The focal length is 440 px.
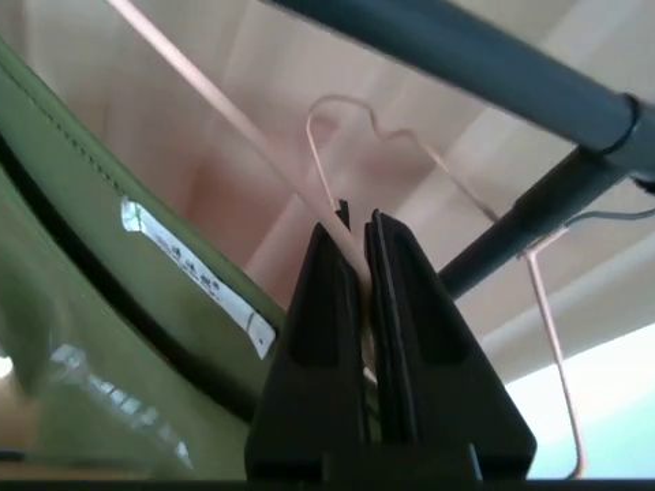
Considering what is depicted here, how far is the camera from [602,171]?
5.98 inches

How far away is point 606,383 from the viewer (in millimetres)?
837

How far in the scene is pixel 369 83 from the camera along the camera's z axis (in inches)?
17.29

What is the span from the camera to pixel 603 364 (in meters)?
0.854

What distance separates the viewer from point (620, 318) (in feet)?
2.544

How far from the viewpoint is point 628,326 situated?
78.9 centimetres
